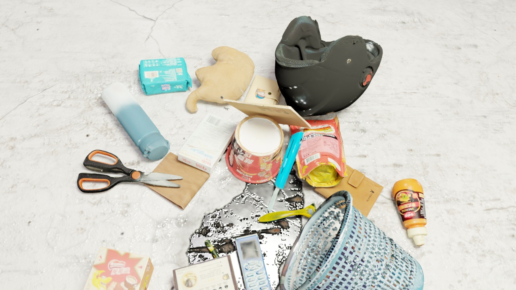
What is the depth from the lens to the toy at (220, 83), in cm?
97.1
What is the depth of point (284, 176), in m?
0.843
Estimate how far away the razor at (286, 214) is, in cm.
81.6
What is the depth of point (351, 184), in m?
0.852
